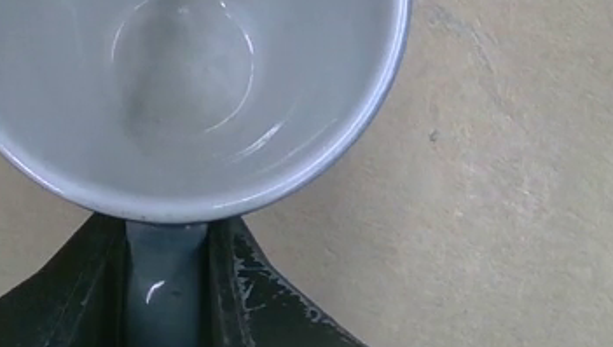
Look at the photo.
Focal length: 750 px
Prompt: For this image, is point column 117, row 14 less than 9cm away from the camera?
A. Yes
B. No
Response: B

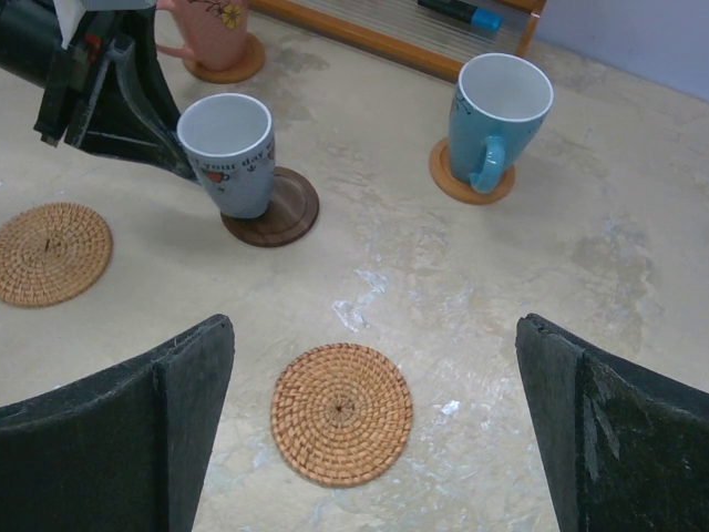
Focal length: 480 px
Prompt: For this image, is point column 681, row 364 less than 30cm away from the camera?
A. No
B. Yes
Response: A

